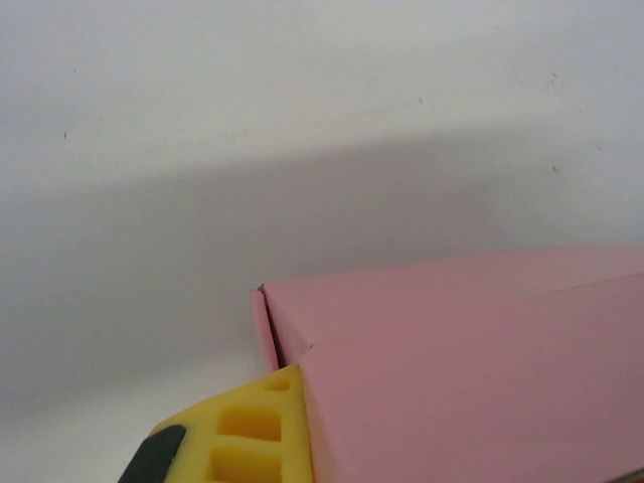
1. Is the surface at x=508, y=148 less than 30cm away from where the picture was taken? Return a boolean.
true
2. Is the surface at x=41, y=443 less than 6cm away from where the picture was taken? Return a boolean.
false
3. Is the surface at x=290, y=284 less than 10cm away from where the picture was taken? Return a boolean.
false
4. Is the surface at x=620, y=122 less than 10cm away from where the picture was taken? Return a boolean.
false
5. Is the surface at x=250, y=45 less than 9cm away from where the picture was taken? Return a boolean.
false
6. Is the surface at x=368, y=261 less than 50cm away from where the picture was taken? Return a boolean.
true
